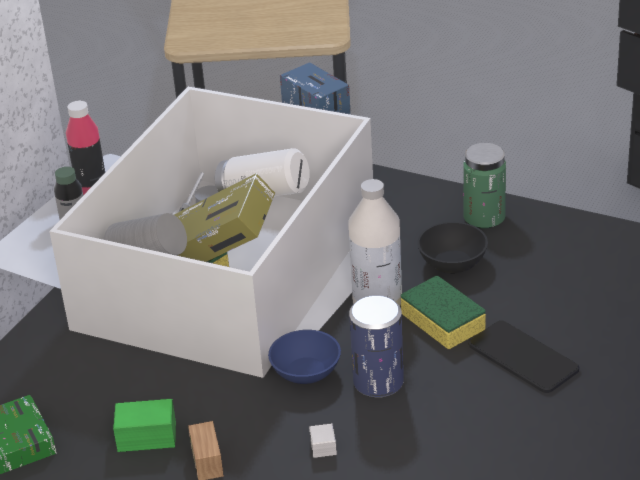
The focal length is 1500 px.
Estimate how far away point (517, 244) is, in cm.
219.1
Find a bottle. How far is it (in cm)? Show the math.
Pixel: (375, 246)
Opposite edges: (349, 243), (399, 241)
Size in pixels = sqrt((399 - 349)^2 + (243 - 241)^2) = 50 px
Physical size: about 6.8 cm
Distance from the camera = focal length * physical size / size in pixels = 1500 * 6.8 / 50 = 204.0 cm
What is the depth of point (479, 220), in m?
2.215
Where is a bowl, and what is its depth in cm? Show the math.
Pixel: (304, 356)
Opposite edges: (268, 357), (339, 357)
Size in pixels = 339 - 268 = 71 px
Physical size: about 9.4 cm
Distance from the camera = focal length * physical size / size in pixels = 1500 * 9.4 / 71 = 198.6 cm
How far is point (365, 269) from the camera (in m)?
2.034
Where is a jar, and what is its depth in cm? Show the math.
Pixel: (484, 185)
Opposite edges: (484, 143), (484, 227)
Size in pixels = 227 - 143 = 84 px
Physical size: about 12.5 cm
Distance from the camera = focal length * physical size / size in pixels = 1500 * 12.5 / 84 = 223.2 cm
